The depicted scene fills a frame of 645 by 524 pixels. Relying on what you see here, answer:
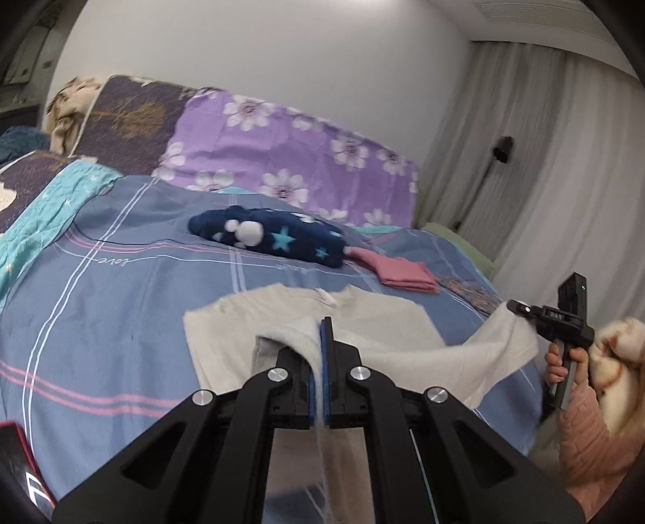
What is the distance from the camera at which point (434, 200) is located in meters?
1.668

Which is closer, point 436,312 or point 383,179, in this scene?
point 436,312

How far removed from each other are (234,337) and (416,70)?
1965mm

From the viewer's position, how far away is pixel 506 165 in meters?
1.125

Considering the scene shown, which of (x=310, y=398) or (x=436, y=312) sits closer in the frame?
(x=310, y=398)

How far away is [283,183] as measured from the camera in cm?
111.6

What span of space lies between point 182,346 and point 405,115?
183.1 centimetres

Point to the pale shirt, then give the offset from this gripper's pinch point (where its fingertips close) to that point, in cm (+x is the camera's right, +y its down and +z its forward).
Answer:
[383, 322], offset (11.6, 7.5, 30.3)

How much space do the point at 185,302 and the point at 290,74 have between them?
1.325m

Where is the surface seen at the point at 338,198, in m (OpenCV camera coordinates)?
(0.094, -0.332, 1.258)

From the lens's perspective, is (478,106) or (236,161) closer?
(236,161)

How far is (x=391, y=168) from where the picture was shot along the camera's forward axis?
1416 millimetres

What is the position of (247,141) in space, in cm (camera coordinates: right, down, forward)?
(-33.4, -55.8, 101.5)

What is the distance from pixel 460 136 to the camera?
144.0cm

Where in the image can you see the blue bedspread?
(100, 301)

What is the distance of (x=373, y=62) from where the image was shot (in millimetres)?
1184

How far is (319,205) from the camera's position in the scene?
3.941ft

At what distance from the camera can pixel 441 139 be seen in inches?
63.23

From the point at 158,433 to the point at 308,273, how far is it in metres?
0.466
